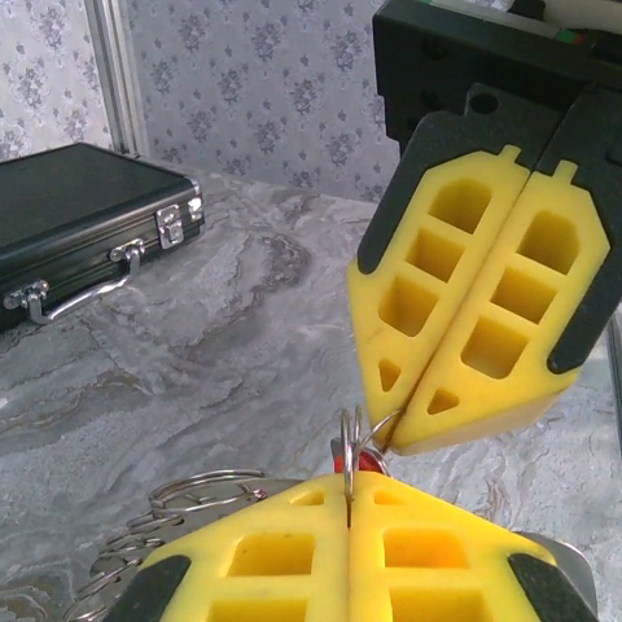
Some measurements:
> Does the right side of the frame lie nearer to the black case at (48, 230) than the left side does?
no
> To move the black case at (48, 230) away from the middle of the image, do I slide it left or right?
left
